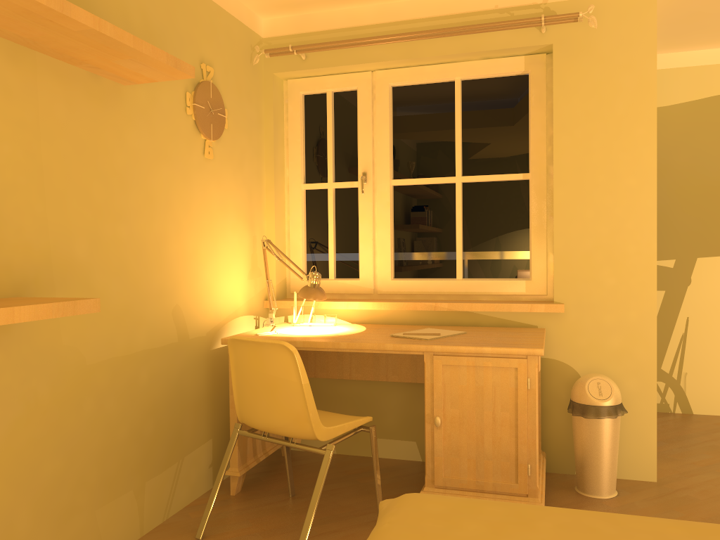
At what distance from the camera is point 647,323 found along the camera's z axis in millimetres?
2933

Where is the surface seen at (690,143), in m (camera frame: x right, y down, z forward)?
(2.18, -0.83, 4.11)

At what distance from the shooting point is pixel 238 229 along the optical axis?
10.4 ft

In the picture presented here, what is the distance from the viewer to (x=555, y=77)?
3.02 metres

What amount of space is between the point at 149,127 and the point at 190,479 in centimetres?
152

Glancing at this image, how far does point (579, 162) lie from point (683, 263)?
5.41 feet

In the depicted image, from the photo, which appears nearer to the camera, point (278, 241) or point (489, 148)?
point (489, 148)

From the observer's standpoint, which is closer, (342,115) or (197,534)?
(197,534)

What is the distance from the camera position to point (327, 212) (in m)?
3.55

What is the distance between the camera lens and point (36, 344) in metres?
1.94

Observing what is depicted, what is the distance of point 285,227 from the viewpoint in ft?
11.9

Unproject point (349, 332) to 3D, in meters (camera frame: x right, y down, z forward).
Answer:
(-0.05, 0.30, 2.97)

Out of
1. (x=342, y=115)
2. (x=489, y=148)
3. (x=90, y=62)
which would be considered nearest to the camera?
(x=90, y=62)

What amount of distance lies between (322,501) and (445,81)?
86.8 inches

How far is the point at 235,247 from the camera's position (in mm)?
3154

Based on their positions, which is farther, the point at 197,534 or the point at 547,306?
the point at 547,306

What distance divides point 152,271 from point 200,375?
59 centimetres

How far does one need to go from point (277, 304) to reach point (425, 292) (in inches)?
32.1

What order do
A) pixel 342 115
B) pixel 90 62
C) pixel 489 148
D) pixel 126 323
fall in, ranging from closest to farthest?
pixel 90 62 < pixel 126 323 < pixel 489 148 < pixel 342 115

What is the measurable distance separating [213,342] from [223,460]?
0.63 meters

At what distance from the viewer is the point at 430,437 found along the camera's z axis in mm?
2559

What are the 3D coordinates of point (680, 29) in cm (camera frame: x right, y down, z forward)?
(190, -143, 369)

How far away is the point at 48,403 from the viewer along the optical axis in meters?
1.98
